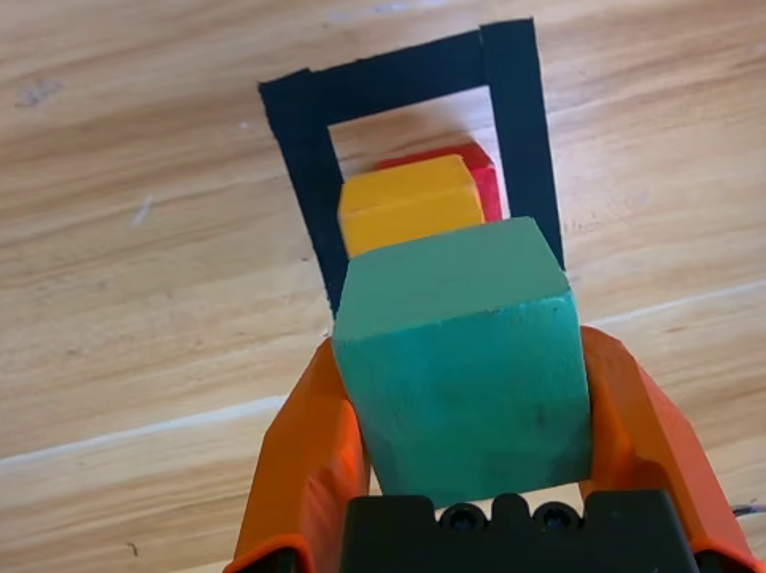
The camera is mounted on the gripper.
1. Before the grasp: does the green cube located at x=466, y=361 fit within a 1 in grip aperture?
no
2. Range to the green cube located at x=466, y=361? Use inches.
Approximately 4.3 in.
